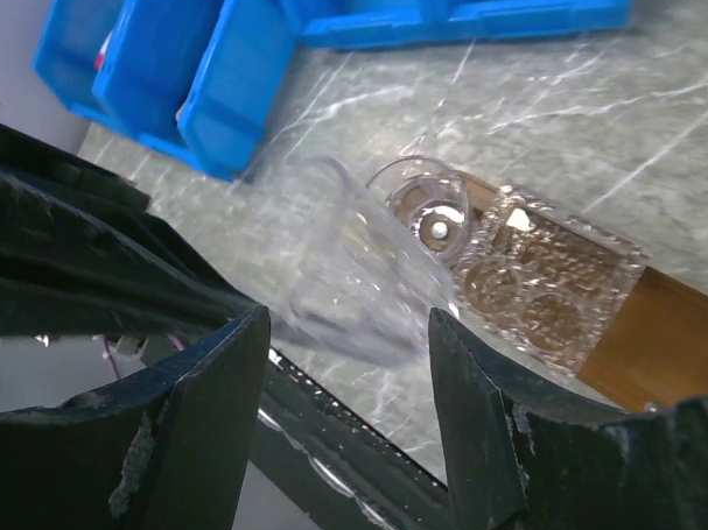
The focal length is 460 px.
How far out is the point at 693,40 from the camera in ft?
1.174

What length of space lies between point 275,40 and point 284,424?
16.51 inches

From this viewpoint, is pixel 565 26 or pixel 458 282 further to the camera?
pixel 565 26

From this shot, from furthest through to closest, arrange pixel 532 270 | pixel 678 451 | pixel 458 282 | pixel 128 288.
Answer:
pixel 458 282 → pixel 532 270 → pixel 128 288 → pixel 678 451

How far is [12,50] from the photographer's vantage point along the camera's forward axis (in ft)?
2.017

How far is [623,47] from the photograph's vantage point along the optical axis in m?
0.380

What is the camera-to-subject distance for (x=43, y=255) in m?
0.142

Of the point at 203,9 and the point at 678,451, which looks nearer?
the point at 678,451

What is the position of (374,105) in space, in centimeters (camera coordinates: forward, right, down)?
(48.2, 2.2, -16.9)

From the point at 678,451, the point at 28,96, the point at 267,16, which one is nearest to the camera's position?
the point at 678,451

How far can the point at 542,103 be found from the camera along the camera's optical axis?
0.406m

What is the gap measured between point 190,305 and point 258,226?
1.206 feet

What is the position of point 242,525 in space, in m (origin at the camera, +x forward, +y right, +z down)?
(0.507, -0.123, 0.288)

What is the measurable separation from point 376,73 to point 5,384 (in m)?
0.744

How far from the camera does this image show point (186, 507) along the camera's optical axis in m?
0.083

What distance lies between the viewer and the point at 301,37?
0.472 m

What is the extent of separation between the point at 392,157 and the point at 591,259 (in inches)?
9.48

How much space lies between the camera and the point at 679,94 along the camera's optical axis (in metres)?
0.359

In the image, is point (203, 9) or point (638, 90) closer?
point (638, 90)

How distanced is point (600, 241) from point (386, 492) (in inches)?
12.01

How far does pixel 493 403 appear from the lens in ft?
0.248

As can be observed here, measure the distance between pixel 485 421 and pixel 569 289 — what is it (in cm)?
23.8

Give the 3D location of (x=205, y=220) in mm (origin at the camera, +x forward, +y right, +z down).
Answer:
(575, -185, -55)
